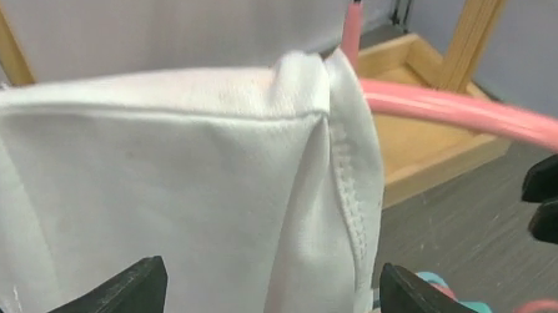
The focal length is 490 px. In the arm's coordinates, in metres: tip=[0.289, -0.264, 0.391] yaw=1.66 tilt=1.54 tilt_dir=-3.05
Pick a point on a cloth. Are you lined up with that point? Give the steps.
Cloth: pixel (237, 175)
Where the gripper would land if lowered vertically: (271, 272)
Gap right in the image ~ -0.010 m
Gap up in the image ~ 0.013 m
Image right, in the arm's axes = (cos(yaw), sin(yaw)) = (cos(1.66), sin(1.66)) = (-0.089, 0.996)
Image up, in the arm's axes = (-sin(yaw), cos(yaw)) = (-0.996, -0.089)
Move = gap right * image right + gap up * image up = -0.010 * (-0.089, 0.996) + 0.013 * (-0.996, -0.089) = (-0.012, -0.011) m
New position = tip + move = (0.289, -0.264) + (-0.012, -0.011) = (0.277, -0.275) m
Length of the move = sqrt((-0.012)**2 + (-0.011)**2) = 0.016 m
Lined up (within 0.02 m)? 0.016 < 0.02, so yes
